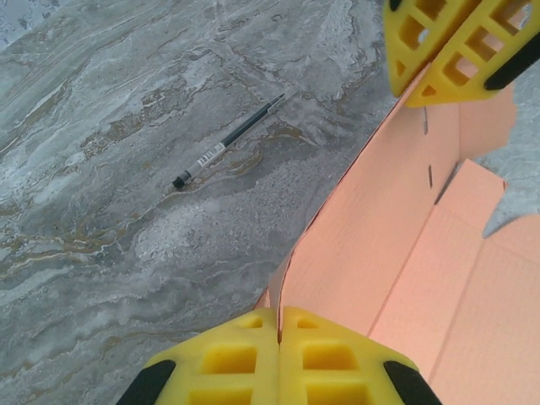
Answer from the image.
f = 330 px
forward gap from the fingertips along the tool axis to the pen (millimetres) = 196
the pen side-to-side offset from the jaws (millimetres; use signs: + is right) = -54
